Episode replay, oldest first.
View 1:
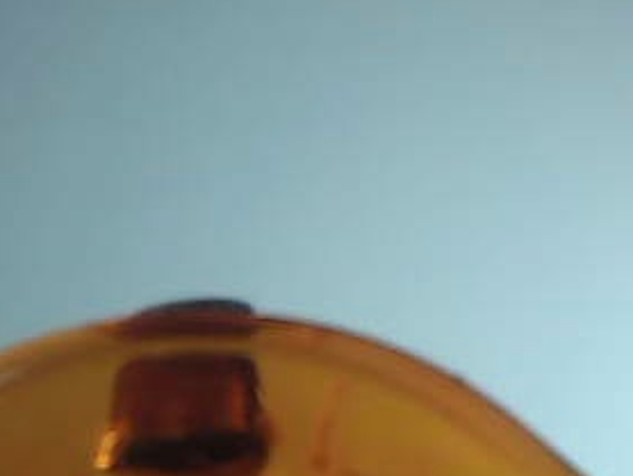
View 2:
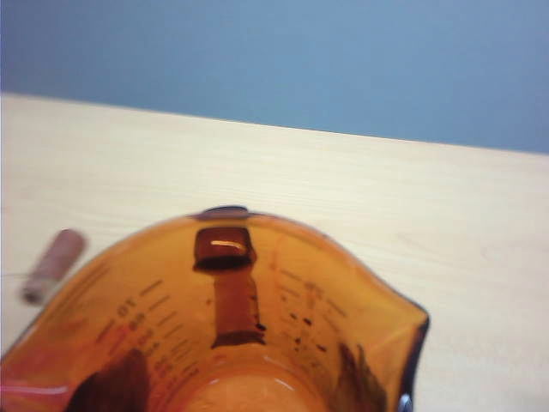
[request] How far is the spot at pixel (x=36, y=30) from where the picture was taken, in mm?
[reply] 487
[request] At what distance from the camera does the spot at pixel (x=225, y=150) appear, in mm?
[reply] 422
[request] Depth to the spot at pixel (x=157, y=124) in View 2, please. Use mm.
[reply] 474
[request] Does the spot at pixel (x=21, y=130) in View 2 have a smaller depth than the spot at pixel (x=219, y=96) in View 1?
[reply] Yes.
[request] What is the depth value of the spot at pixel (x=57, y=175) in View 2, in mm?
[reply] 367
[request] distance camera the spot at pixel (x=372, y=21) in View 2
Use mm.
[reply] 401
